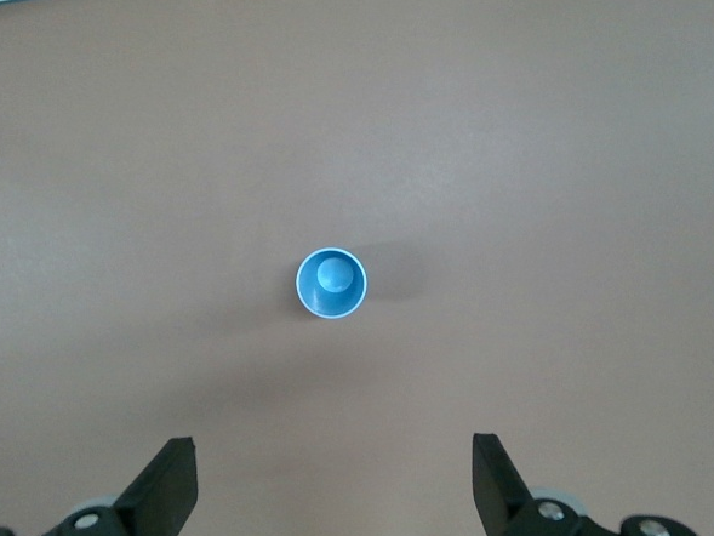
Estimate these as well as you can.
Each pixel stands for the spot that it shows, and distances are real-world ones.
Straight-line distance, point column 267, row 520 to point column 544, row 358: 17.5 inches.
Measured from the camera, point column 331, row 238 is 24.4 inches away.
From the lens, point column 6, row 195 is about 24.5 inches away.
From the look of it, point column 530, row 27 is 23.3 inches from the camera.
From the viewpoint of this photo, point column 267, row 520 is 25.6 inches away.
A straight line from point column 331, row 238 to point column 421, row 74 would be 9.4 inches long.
